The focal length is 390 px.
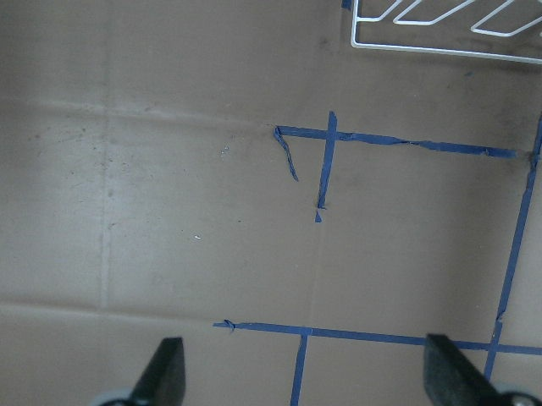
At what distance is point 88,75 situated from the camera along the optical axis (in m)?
0.431

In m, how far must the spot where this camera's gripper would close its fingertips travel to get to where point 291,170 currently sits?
0.308

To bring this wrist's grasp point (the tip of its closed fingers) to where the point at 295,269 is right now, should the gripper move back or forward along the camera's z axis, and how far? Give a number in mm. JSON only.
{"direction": "forward", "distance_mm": 314}

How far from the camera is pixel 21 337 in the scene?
48.6 cm

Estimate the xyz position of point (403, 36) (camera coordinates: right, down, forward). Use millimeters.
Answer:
(142, -181, 427)

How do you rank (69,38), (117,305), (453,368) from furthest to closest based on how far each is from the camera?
(117,305)
(69,38)
(453,368)

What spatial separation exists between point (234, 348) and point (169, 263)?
13.4 cm

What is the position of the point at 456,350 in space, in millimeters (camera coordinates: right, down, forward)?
(61, 49, 130)

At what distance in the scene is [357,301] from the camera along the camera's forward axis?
48.3cm

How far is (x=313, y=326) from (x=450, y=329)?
0.560ft

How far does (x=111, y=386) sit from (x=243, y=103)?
39.1 centimetres

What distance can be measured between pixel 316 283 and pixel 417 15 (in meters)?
0.322

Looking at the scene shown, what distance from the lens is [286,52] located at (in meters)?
0.430

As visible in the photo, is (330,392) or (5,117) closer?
(5,117)

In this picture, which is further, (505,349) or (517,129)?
(505,349)

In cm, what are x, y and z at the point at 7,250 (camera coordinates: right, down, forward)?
(-31.5, 5.7, 46.6)

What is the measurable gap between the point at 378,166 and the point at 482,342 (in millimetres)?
264

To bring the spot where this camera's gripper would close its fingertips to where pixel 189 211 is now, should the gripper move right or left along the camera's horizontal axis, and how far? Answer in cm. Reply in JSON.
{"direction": "left", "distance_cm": 10.9}

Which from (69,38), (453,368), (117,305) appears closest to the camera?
(453,368)

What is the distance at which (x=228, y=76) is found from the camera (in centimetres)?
43.4

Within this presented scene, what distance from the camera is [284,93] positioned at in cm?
43.8

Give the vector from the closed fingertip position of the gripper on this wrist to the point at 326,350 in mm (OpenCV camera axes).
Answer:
(56, 128, 334)

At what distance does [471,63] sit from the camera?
0.434 metres

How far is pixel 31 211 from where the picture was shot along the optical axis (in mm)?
457

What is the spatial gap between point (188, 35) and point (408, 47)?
0.239 meters

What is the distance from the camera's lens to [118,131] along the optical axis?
1.451 feet

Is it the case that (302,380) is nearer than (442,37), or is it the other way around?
(442,37)
